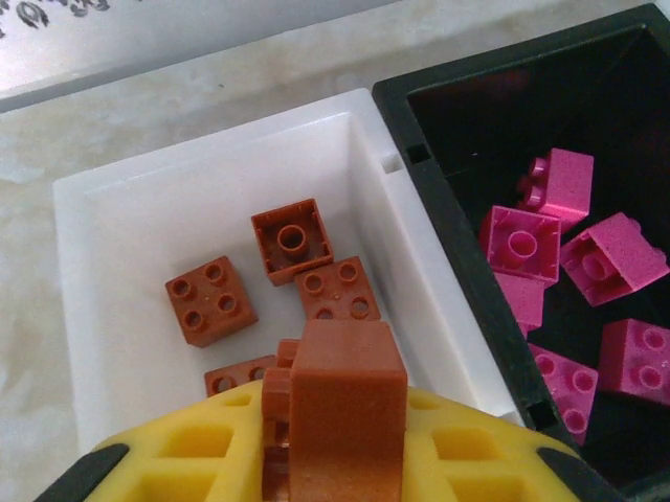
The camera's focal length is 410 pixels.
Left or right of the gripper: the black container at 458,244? Pretty sure it's right.
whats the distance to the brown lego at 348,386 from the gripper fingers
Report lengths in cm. Roughly 3.3 cm.
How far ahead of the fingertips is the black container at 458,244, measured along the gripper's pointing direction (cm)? That'd be 5.1 cm.
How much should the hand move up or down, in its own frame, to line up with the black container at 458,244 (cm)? Around 1.7 cm up, I think.
